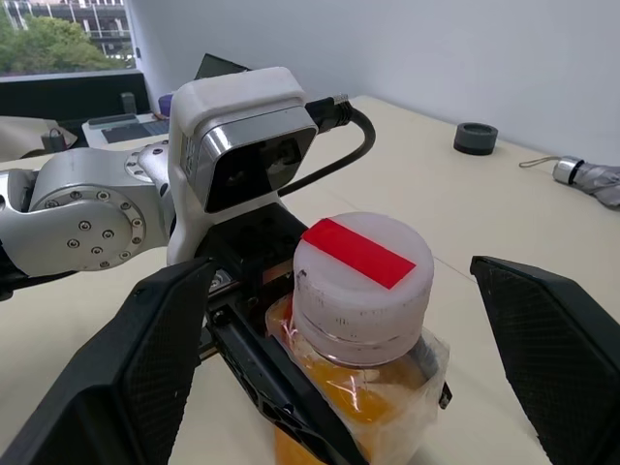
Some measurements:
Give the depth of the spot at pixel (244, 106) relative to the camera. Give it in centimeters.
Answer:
13.0
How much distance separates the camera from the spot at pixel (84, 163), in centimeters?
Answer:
21.3
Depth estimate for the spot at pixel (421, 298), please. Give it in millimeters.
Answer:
111
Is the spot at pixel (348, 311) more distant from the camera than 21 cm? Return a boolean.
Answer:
false
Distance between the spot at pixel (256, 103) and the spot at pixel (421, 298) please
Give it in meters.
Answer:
0.085
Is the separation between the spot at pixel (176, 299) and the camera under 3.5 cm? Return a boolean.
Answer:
false
